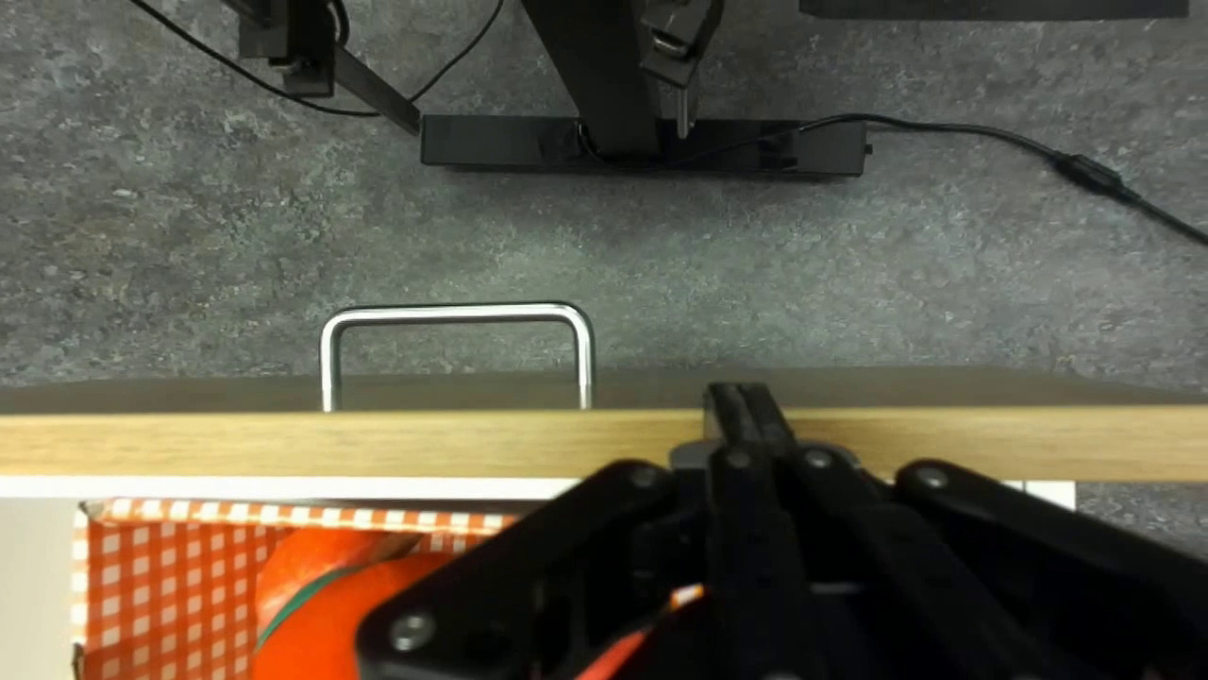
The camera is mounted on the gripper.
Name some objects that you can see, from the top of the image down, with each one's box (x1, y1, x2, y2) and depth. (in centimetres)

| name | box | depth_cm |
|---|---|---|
| black metal stand | [421, 115, 867, 178] | 97.0 |
| red checkered box | [72, 499, 513, 680] | 25.8 |

